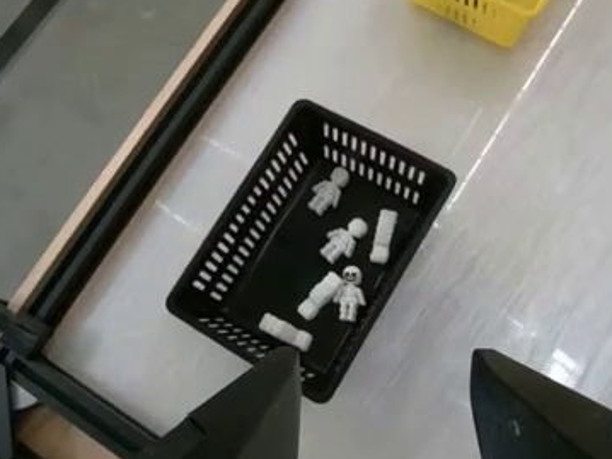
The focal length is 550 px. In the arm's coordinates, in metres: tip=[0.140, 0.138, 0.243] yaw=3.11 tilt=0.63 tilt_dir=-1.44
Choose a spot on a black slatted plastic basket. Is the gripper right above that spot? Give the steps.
Black slatted plastic basket: pixel (234, 246)
Where the gripper would land: (404, 413)
Offset right in the image ~ -0.103 m
Offset up in the image ~ 0.104 m
Image right, in the arm's axes = (cos(yaw), sin(yaw)) = (cos(3.11), sin(3.11)) = (-1.000, 0.032)
Image up, in the arm's axes = (-sin(yaw), cos(yaw)) = (-0.032, -1.000)
Move = offset right * image right + offset up * image up = -0.103 * (-1.000, 0.032) + 0.104 * (-0.032, -1.000) = (0.100, -0.107) m
New position = tip + move = (0.140, 0.138) + (0.100, -0.107) = (0.240, 0.031) m
Length of the move = sqrt(0.100**2 + (-0.107)**2) = 0.146 m
Lined up (within 0.02 m)? 0.146 >= 0.02, so no
